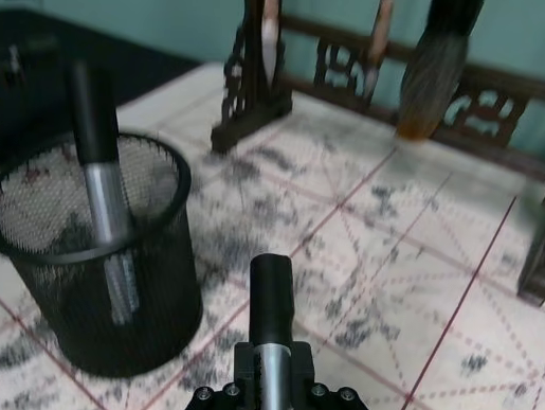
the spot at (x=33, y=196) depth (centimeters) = 20.0
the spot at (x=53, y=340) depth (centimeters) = 22.3
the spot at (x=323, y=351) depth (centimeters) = 22.5
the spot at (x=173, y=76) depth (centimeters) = 47.7
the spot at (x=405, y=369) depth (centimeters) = 21.8
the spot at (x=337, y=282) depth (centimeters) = 26.0
